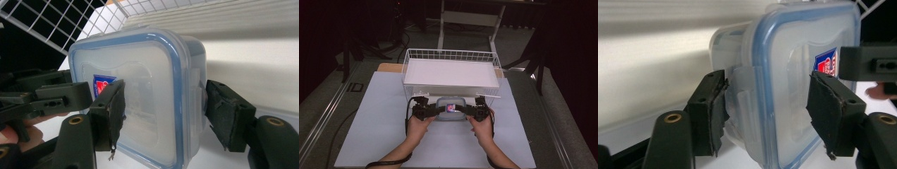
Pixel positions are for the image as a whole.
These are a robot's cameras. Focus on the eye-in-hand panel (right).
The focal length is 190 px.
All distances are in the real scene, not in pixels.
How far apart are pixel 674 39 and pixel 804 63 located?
0.15m

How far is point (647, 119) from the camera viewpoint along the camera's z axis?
0.533ft

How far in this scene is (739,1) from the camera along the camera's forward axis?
0.29 metres

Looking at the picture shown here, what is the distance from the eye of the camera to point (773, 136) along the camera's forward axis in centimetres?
9.3

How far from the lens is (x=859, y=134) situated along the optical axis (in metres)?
0.07

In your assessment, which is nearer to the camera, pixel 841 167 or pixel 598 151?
pixel 598 151

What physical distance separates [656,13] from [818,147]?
252 millimetres

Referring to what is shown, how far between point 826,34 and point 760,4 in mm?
223

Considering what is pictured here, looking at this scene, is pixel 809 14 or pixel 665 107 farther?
pixel 665 107

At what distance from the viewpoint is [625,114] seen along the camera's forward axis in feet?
0.47

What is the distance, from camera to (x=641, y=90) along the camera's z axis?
158mm

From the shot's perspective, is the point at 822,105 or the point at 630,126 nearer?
the point at 822,105

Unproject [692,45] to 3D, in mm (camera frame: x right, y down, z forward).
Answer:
(-61, -43, 206)

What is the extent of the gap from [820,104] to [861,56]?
0.04 metres

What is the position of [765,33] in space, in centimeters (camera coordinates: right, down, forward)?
(0.8, -2.2, 7.8)

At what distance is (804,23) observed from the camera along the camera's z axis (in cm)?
9.7

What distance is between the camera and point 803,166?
0.22 metres
